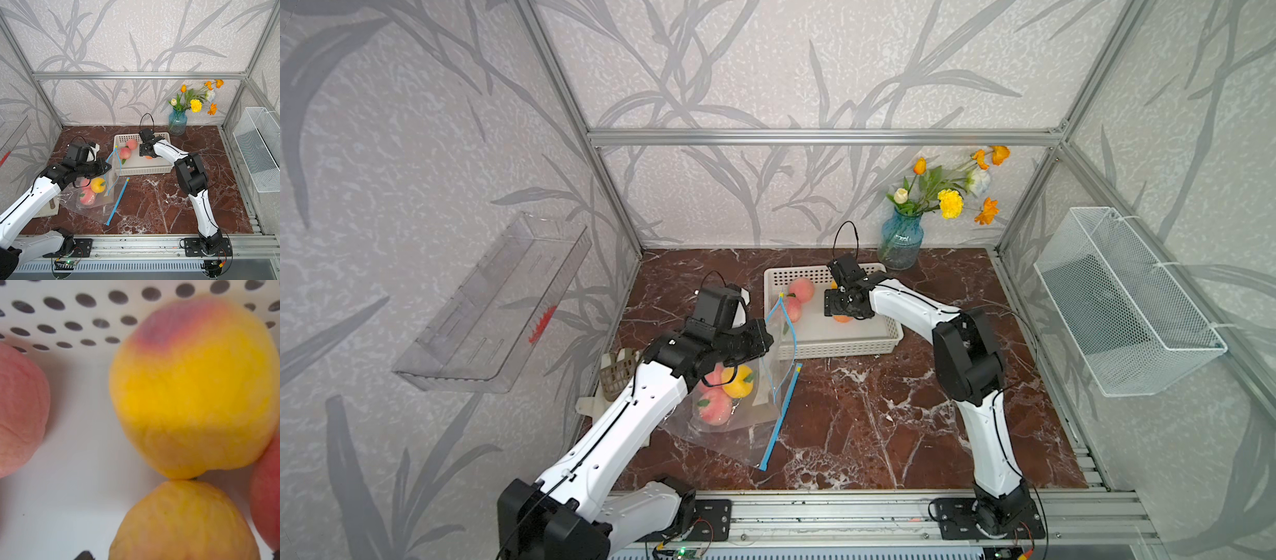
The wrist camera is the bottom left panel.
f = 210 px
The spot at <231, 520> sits 0.075 metres from the camera.
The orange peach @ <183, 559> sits 0.067 metres from the camera.
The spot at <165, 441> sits 0.080 metres from the camera.
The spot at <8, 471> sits 0.127 metres from the camera.
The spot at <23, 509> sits 0.153 metres from the camera.
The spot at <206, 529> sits 0.071 metres from the camera.
